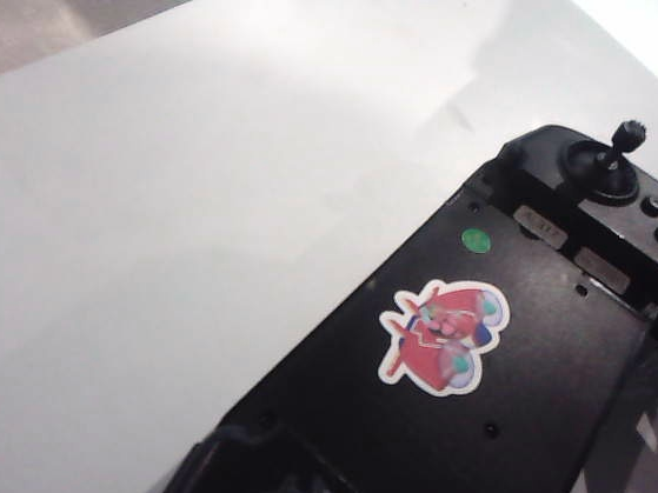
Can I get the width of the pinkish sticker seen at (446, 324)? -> 1.4 in
